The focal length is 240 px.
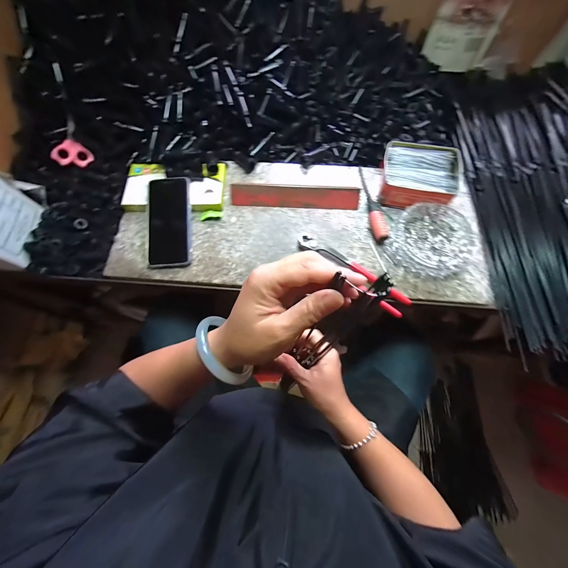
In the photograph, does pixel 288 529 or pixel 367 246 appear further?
pixel 367 246

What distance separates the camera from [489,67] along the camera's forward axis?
548mm

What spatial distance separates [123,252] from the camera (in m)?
0.432

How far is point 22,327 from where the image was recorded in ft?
2.923

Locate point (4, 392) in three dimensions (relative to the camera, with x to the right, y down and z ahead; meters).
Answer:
(-1.045, 0.405, 0.913)

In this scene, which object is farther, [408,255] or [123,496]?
[408,255]

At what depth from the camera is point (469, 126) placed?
488mm

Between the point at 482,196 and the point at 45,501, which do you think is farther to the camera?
the point at 482,196

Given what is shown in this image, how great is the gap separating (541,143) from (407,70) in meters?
0.298

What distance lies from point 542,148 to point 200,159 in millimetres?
624

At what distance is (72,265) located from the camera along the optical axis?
439 mm

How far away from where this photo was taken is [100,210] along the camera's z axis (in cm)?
47.4

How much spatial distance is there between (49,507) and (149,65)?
25.71 inches

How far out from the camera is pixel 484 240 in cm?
42.6

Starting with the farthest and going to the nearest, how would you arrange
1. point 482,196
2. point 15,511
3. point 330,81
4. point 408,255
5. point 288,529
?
point 330,81 > point 482,196 > point 408,255 > point 288,529 > point 15,511

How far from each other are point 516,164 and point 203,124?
58.1 cm

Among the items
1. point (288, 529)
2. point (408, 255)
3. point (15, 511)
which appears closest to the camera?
point (15, 511)

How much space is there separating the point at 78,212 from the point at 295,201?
1.341ft

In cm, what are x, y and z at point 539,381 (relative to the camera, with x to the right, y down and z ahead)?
(94.5, 36.0, 90.5)

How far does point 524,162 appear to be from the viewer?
1.468 ft

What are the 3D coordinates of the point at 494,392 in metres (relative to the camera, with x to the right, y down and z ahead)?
(0.891, 0.458, 1.033)

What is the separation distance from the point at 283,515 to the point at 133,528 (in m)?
0.117

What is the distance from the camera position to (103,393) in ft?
0.825
